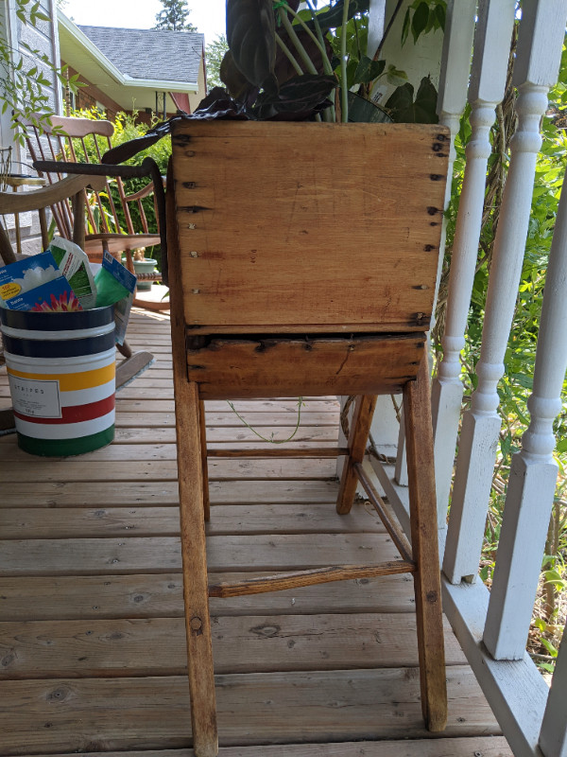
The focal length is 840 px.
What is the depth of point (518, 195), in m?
1.373
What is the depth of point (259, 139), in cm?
129.5
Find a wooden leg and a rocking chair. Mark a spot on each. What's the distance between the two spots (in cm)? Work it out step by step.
Wooden leg: at (426, 550), depth ~ 141.5 cm
Rocking chair: at (100, 204), depth ~ 341.6 cm
Gap in the image plane ~ 140.0 cm
Depth gap = 341.6 - 141.5 = 200.1 cm
Straight-line distance = sqrt(gap in the image plane**2 + depth gap**2) = sqrt(140.0**2 + 200.1**2) = 244.2 cm
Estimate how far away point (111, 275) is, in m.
1.980
